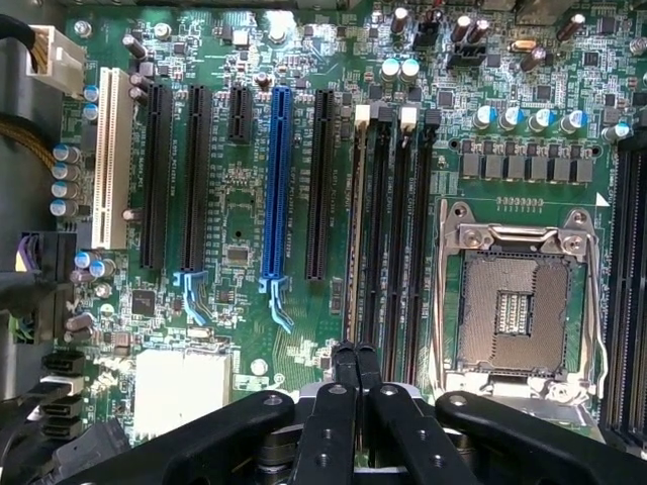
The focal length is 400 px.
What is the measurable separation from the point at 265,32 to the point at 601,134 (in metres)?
0.168

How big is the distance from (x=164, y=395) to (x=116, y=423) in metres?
0.031

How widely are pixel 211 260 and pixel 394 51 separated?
136mm

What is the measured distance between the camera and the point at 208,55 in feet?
0.645

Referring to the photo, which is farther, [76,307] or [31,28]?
[76,307]

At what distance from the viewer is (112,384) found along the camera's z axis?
20.2cm

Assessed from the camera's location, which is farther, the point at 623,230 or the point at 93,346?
the point at 93,346

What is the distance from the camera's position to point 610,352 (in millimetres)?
184

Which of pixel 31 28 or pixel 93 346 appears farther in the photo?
pixel 93 346

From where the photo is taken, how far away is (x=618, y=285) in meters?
0.183

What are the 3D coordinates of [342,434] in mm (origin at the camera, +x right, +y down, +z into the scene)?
(4, 41, 86)

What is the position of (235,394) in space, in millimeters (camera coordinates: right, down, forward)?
(-44, 74, 198)

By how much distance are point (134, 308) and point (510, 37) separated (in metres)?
0.226

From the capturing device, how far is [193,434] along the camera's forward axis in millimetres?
86

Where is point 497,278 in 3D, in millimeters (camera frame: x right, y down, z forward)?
(83, 15, 188)

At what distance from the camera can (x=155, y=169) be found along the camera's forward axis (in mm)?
192

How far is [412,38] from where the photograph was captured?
0.190 metres

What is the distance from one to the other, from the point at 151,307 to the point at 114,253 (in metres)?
0.033

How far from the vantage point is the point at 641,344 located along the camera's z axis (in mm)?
184

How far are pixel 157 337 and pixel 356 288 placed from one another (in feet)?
0.340

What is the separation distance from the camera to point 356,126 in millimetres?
179
